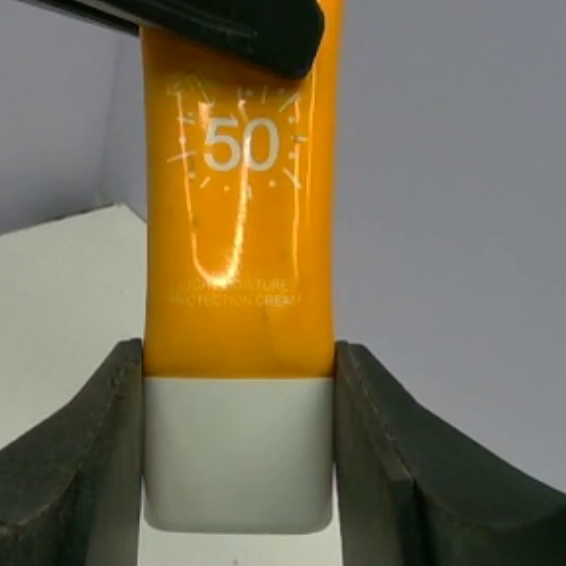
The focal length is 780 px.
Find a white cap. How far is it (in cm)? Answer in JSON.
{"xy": [238, 458], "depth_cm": 12.8}
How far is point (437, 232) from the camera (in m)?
0.517
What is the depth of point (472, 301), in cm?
51.0
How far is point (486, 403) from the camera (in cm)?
52.0
